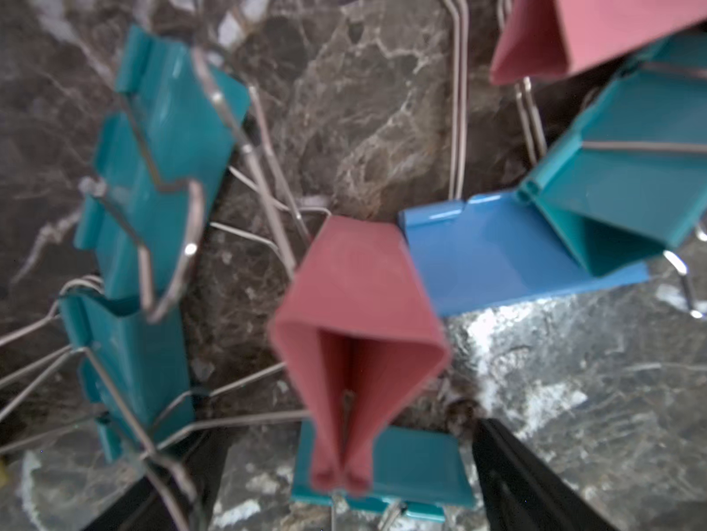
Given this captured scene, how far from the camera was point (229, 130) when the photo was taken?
0.221 feet

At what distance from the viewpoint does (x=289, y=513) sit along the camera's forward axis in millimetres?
106

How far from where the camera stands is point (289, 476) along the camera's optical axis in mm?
102

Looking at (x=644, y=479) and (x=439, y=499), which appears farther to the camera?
(x=644, y=479)

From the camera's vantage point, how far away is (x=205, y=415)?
0.10m

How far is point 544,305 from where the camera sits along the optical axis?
0.09 metres

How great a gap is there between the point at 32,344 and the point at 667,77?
17.3 cm

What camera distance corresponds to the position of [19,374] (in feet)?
0.29

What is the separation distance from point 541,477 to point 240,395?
0.276ft

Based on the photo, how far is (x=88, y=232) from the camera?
72 mm

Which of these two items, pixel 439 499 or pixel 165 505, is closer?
pixel 165 505

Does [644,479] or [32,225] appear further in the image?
[644,479]

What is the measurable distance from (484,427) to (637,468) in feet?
0.20

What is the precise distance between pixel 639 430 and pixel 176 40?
174 millimetres

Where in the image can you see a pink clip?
[357,331]

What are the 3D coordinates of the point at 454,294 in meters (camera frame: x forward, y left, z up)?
(0.070, -0.023, -0.006)

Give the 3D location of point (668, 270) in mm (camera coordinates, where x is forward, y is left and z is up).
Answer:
(88, -92, -1)

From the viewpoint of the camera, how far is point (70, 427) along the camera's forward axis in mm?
94
